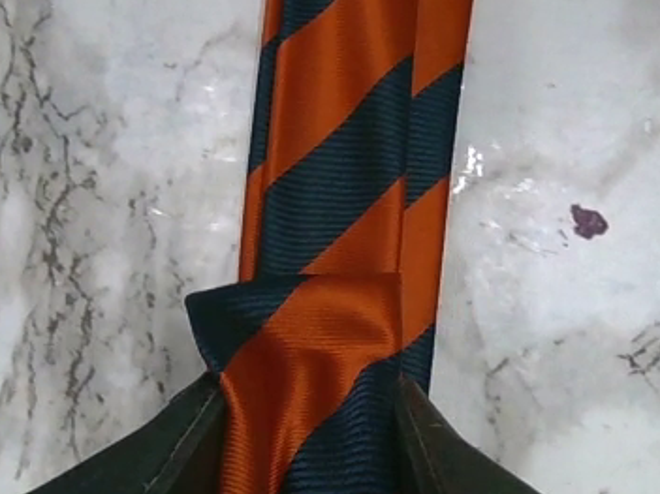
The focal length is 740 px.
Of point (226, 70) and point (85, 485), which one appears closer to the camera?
point (85, 485)

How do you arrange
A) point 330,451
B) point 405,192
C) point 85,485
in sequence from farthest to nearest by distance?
point 405,192 → point 330,451 → point 85,485

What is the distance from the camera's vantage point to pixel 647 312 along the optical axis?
17.1 centimetres

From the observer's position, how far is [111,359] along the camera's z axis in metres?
0.16

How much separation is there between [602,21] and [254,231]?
100 mm

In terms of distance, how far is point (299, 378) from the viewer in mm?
131

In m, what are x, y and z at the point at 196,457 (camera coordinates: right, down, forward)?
(-0.019, 0.030, 0.103)

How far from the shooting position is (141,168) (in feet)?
0.55

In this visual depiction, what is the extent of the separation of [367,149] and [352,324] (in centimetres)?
4.5

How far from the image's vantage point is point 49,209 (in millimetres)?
165

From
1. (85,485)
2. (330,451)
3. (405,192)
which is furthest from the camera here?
(405,192)

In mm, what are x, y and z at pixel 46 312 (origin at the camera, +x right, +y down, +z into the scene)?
(-62, 15, 160)

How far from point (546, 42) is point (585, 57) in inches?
0.41

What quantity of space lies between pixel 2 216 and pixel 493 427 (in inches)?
4.67

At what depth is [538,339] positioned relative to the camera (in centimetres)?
16.7

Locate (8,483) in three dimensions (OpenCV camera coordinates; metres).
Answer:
(-0.068, 0.050, 0.153)

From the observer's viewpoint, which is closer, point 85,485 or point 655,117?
point 85,485

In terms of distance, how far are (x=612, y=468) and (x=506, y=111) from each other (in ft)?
0.28

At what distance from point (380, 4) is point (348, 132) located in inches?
1.19

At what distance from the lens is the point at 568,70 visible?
0.18 metres

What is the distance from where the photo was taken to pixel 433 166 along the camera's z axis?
0.551 ft

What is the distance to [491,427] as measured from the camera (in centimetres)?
16.3

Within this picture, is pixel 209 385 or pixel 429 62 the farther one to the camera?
pixel 429 62
